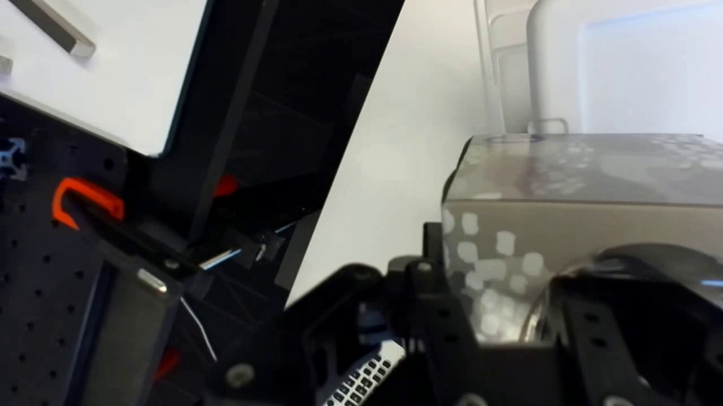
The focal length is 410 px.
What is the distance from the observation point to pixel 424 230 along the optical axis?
0.160 meters

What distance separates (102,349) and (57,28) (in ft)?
0.743

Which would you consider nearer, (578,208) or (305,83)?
(578,208)

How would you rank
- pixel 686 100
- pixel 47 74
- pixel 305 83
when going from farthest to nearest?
pixel 305 83, pixel 47 74, pixel 686 100

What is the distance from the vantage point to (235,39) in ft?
0.848

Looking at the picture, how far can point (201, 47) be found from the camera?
0.262 meters

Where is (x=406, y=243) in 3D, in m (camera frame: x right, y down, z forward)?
(0.041, 0.038, 0.403)

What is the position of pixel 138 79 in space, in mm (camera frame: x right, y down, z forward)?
(-143, -79, 262)

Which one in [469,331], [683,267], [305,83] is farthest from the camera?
[305,83]

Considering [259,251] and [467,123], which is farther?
[467,123]

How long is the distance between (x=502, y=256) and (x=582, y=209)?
0.080ft

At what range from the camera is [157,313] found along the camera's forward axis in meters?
0.303

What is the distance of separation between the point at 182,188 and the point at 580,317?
25.5 cm

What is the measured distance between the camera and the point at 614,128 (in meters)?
0.243

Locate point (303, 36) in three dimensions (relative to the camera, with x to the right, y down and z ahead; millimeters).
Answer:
(-185, -510, 1252)

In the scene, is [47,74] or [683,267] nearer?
[683,267]

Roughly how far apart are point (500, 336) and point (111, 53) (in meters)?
0.280

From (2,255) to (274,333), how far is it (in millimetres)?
316

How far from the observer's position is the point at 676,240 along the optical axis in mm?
110

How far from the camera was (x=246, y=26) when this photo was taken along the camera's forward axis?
257mm

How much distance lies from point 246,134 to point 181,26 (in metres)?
1.095

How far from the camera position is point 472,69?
0.374 m

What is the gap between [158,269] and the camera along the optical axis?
0.796ft
